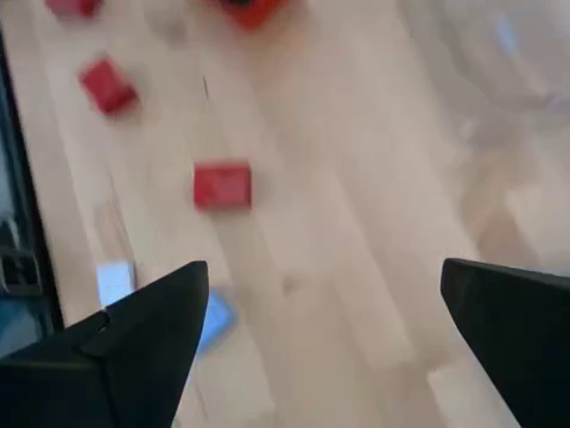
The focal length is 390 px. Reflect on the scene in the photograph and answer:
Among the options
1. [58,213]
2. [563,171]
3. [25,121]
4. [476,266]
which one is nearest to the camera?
[476,266]

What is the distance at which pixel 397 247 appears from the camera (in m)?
0.380

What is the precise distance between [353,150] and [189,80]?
21.2 cm

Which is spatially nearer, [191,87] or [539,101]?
[539,101]

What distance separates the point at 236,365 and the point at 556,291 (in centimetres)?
34.7

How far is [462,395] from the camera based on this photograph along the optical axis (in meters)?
0.342

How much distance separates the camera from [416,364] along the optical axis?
35.3cm

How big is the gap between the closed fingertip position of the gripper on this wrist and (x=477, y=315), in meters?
0.038

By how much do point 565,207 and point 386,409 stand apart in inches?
10.16

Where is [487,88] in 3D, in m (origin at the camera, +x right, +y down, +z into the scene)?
(0.215, -0.133, 0.401)

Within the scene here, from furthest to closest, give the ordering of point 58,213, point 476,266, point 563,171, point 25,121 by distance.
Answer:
point 25,121 → point 58,213 → point 563,171 → point 476,266

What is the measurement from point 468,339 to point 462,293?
11 mm

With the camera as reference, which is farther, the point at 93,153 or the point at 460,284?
the point at 93,153

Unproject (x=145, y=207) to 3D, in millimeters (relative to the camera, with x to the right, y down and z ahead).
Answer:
(-154, -7, 430)

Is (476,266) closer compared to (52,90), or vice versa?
(476,266)

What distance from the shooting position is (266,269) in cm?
39.5

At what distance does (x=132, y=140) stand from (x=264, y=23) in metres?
0.209

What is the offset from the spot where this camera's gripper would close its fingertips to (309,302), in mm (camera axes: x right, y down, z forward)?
(11, 69, 272)

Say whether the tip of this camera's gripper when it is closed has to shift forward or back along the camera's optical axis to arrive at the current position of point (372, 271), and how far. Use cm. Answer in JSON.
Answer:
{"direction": "forward", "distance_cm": 26.9}

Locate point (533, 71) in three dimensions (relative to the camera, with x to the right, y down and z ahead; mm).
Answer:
(263, -150, 398)

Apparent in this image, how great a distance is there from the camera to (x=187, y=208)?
422 mm

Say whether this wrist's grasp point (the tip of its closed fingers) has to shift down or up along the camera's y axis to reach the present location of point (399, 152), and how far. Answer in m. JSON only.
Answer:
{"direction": "up", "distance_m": 0.082}

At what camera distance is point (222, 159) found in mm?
429

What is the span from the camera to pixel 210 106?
0.446 meters

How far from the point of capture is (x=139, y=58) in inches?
18.70

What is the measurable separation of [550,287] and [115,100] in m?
0.468

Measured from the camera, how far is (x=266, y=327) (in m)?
0.382
